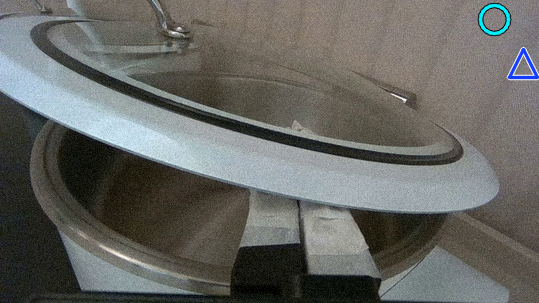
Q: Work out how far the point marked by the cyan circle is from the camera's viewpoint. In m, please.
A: around 0.268 meters
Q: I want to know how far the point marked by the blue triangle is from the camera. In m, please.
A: around 0.257 meters
